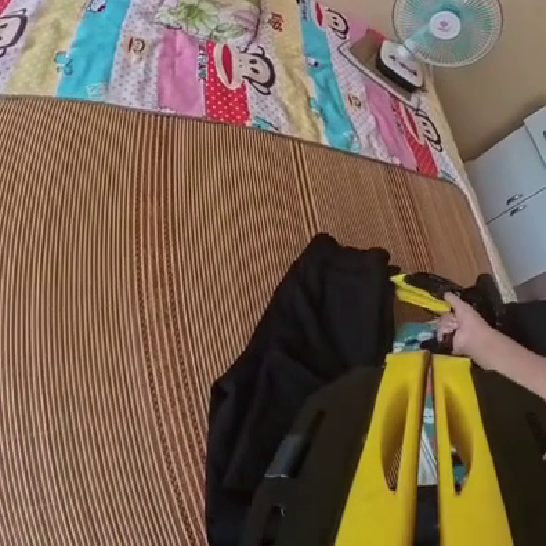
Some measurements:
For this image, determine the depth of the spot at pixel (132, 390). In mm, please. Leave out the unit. 527
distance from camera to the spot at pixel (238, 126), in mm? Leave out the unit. 854
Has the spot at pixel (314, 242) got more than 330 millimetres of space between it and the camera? Yes
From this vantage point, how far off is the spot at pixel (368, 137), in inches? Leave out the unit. 41.9
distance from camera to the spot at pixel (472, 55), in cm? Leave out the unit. 114.3
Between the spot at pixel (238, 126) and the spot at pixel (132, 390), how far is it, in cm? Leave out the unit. 57.5
